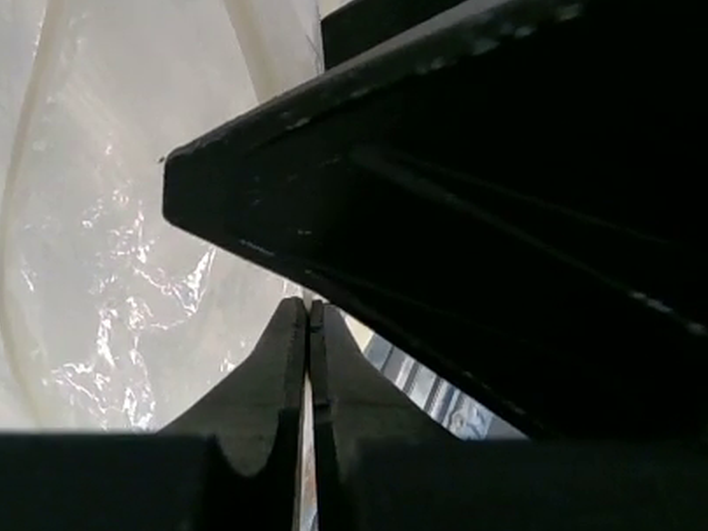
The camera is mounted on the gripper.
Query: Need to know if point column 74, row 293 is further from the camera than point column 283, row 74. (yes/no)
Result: no
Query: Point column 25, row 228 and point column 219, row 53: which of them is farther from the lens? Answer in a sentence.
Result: That's point column 219, row 53.
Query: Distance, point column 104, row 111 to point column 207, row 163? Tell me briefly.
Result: ~146 mm
